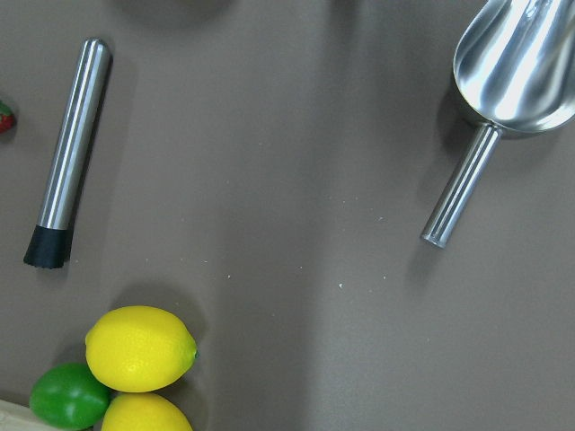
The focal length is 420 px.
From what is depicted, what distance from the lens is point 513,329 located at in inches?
13.01

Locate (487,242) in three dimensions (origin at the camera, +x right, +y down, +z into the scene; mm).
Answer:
(160, 23, 333)

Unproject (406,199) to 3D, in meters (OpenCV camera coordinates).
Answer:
(0.097, -0.012, 0.342)

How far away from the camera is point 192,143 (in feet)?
1.21

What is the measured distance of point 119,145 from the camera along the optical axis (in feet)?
1.24

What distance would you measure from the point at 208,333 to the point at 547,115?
31.8 centimetres

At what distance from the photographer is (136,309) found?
1.108 feet

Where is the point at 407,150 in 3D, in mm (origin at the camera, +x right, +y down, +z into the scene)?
(98, -53, 342)

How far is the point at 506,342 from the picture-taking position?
13.04 inches

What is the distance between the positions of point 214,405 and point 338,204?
207mm

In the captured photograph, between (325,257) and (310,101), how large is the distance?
133 millimetres

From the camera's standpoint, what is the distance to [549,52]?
30.3 cm

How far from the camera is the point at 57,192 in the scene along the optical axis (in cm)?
36.3

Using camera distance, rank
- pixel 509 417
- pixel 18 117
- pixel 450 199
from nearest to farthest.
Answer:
pixel 450 199
pixel 509 417
pixel 18 117

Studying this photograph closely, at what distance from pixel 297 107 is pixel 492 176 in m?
0.17

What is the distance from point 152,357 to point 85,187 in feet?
0.56

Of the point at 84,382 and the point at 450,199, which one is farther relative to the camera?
the point at 84,382

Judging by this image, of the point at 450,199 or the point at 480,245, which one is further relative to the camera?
the point at 480,245

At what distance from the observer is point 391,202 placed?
344 millimetres

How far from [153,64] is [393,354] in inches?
12.90

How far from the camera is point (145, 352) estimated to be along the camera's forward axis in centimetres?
31.6

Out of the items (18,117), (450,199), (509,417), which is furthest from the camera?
(18,117)

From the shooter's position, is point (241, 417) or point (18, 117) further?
point (18, 117)
